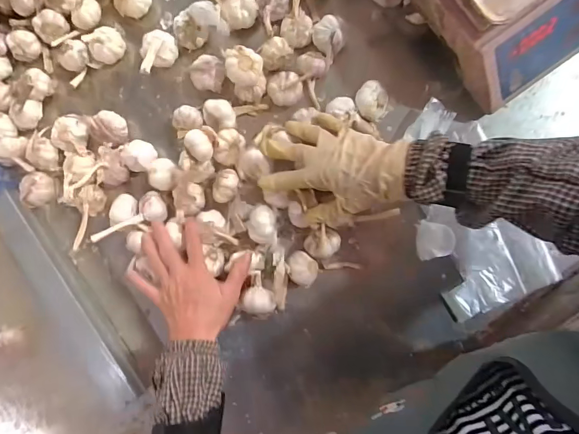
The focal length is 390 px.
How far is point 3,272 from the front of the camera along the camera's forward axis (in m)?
0.58

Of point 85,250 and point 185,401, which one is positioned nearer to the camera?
point 185,401

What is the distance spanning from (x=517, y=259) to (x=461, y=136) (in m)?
0.17

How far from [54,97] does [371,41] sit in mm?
478

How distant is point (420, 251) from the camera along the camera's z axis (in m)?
0.52

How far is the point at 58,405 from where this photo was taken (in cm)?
57.7

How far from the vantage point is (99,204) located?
0.55 metres

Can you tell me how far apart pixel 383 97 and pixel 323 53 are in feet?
0.33

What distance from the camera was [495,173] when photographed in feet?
1.18

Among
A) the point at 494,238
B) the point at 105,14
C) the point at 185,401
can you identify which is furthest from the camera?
the point at 105,14

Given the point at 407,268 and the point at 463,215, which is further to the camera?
the point at 407,268

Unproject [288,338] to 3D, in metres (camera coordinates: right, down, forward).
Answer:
(-0.001, 0.174, 0.552)

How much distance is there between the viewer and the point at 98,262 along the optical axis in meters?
0.57

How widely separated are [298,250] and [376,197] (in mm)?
146

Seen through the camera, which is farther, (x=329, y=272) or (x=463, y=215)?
(x=329, y=272)

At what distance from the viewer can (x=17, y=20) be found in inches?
21.68

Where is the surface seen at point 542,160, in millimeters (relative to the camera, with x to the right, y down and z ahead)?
(222, -49, 340)

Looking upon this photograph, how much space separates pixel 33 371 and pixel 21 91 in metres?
0.41

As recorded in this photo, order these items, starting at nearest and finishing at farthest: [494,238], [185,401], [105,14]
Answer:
[185,401]
[494,238]
[105,14]

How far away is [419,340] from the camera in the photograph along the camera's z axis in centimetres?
52.2

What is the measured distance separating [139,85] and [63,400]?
0.48m

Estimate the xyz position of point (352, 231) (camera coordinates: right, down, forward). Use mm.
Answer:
(87, 21, 537)

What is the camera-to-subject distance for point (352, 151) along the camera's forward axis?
44.5cm
